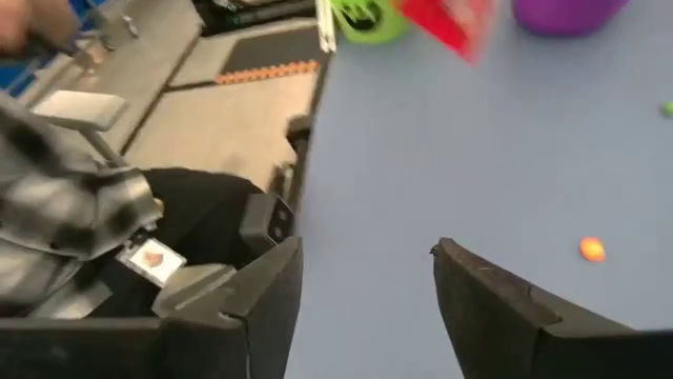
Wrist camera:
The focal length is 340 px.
How far back from the lens is the orange candy? Answer in a sentence.
I'd say 255 mm.
Find the left/right offset of the orange candy relative to the tips of the gripper. Answer in a sentence.
My estimate is 181 mm to the right.
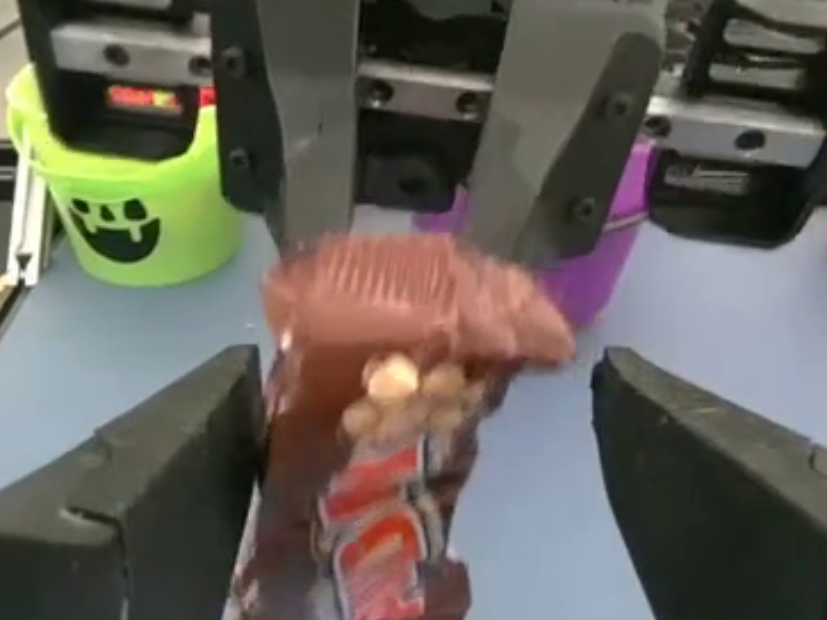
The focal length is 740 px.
How far back from the lens is the purple basket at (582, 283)? Answer in a sentence.
I'd say 386 mm.
Find the left/right offset of the purple basket relative to the tips of the gripper. Answer in a sentence.
My estimate is 104 mm to the right.
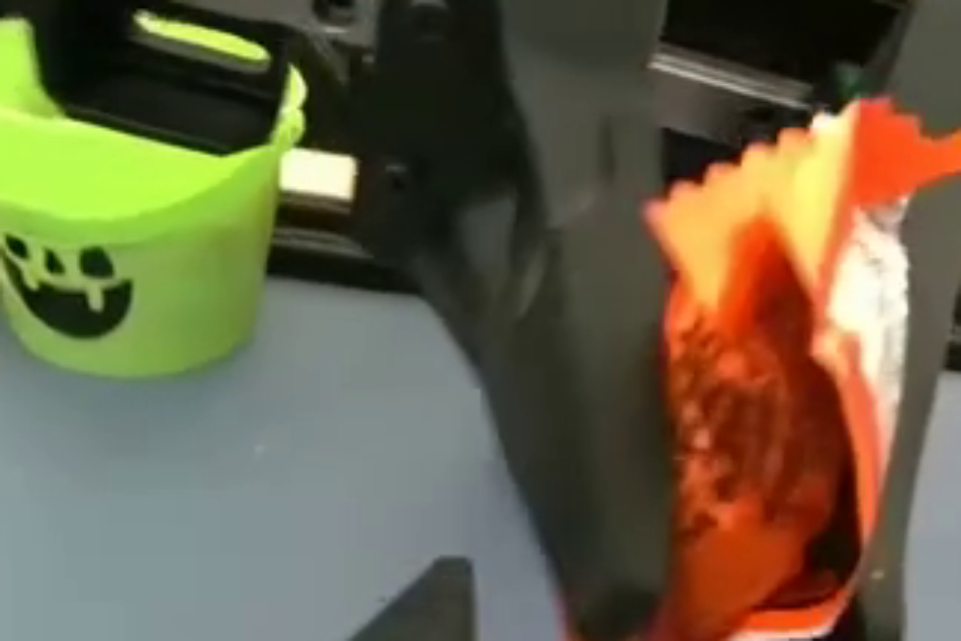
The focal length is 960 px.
How far back from the lens is the packet at (787, 307)? Answer in a sentence.
I'd say 88 mm.
Find the left/right offset of the packet at (787, 307) relative to the tips of the gripper. Answer in a sentence.
My estimate is 17 mm to the right.
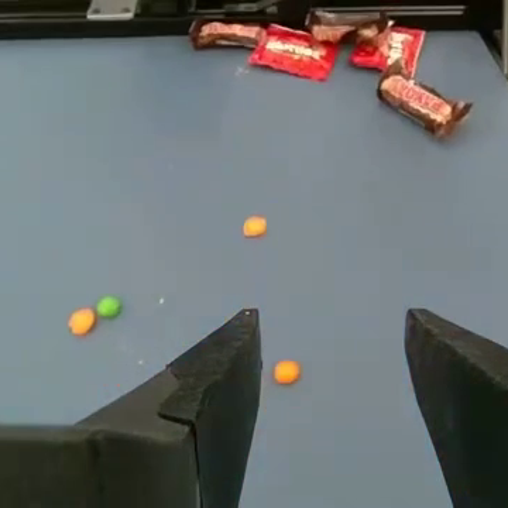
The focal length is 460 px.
How far back from the lens is the red candy wrapper at (287, 51)? Answer in a sentence.
I'd say 473 mm.
Find the left/right offset of the red candy wrapper at (287, 51) relative to the tips of the gripper. Answer in a sentence.
My estimate is 18 mm to the left.
